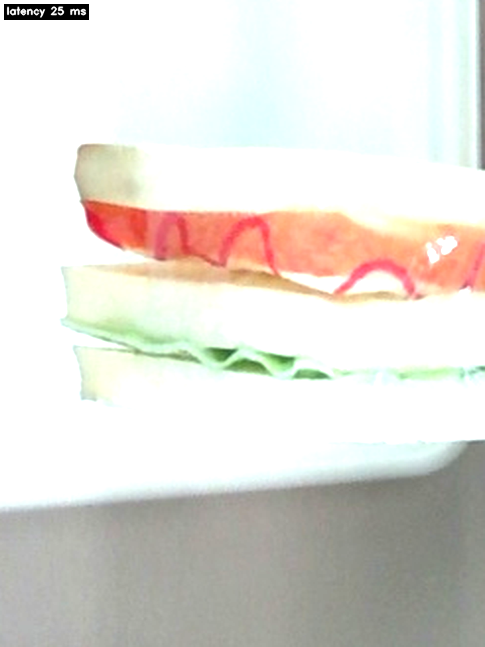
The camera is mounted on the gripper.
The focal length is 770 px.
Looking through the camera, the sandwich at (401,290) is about 10.7cm away.
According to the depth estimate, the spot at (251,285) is 11.5cm from the camera.
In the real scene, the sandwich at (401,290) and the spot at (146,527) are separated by 21.1cm, point to point.
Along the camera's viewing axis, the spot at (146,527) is 29.4cm out.
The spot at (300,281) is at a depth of 11.2cm.
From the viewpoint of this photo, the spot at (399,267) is 10.7cm away.
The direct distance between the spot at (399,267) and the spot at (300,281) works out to 1.5cm.
